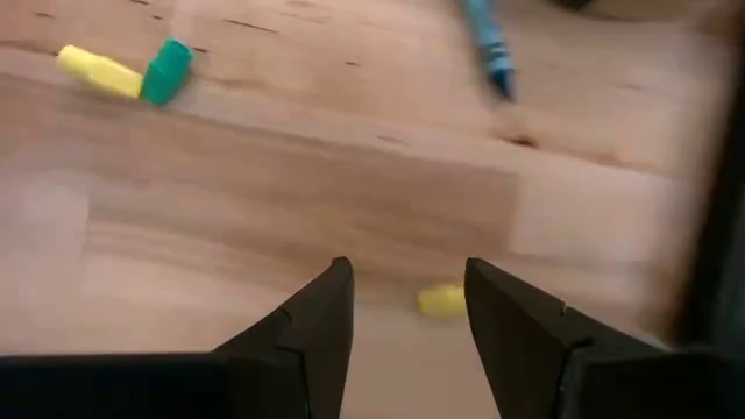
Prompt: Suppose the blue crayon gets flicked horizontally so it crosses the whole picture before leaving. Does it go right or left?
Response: left

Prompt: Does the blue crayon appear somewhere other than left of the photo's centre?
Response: yes

